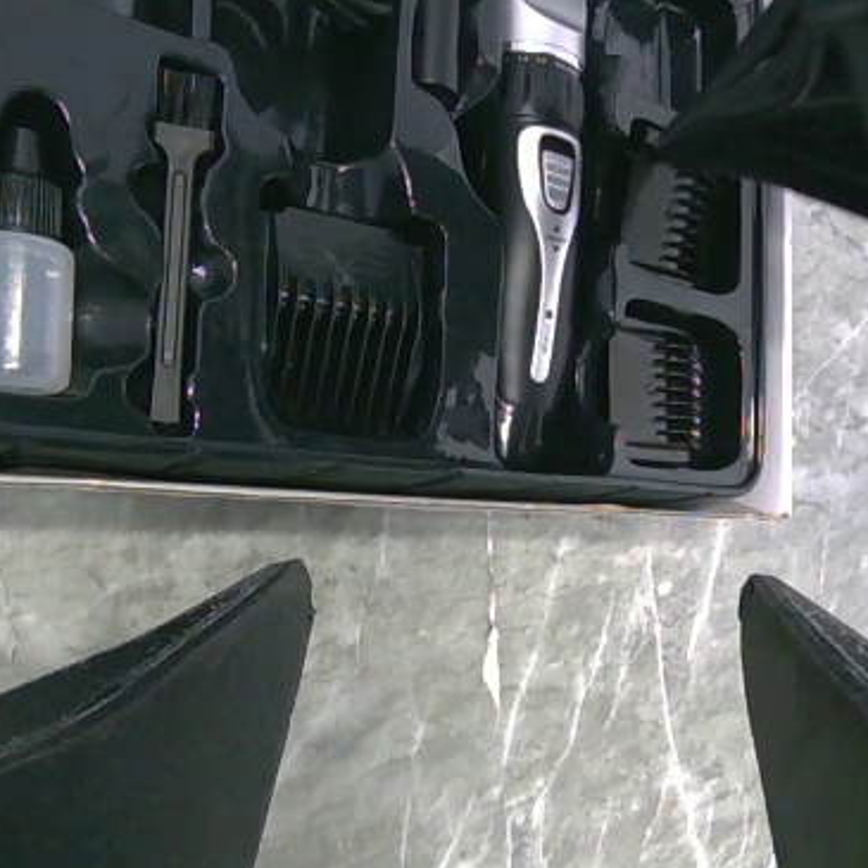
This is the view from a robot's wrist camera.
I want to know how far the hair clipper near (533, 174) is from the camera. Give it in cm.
~27.7 centimetres
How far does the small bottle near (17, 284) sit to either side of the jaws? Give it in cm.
10.3 centimetres left
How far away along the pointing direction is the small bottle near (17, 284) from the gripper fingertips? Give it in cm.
~6.4 centimetres
